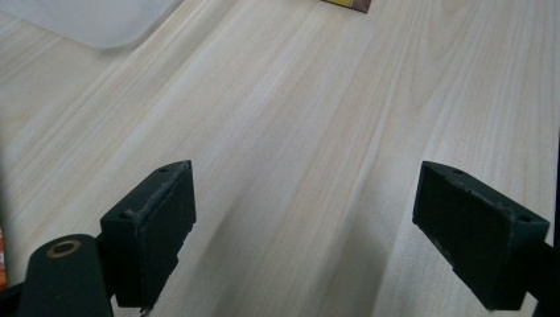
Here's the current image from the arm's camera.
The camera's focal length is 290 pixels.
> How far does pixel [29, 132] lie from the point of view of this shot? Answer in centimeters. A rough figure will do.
14
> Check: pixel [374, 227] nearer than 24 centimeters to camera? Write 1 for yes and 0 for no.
1
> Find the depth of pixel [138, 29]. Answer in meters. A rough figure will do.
0.16
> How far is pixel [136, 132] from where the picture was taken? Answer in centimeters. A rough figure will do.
14
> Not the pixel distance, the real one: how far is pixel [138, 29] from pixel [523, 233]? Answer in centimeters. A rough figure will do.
19
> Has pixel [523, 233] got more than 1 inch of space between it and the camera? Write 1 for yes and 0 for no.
1
